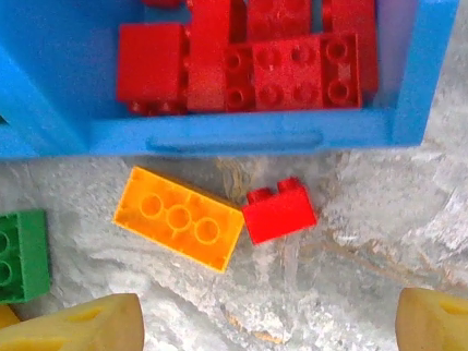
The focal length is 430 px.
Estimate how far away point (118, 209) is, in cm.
21.8
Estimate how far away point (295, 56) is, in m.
0.18
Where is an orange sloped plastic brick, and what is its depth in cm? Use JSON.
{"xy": [190, 221], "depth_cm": 21.4}
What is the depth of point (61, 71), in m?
0.17
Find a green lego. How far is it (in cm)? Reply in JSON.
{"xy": [10, 243], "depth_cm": 22.7}
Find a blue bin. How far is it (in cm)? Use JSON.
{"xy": [30, 5], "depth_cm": 15.1}
